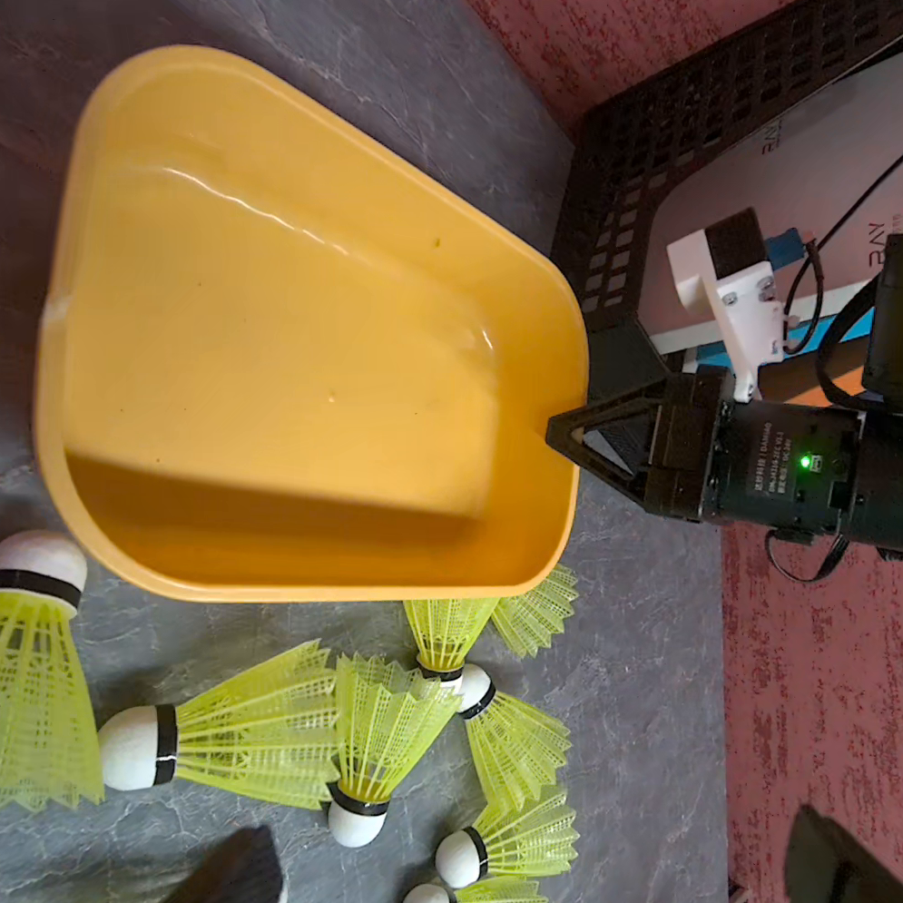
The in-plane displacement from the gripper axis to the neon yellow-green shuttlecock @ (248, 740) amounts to 0.106 m left and 0.086 m down.
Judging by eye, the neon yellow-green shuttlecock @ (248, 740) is 0.226 m from the camera.
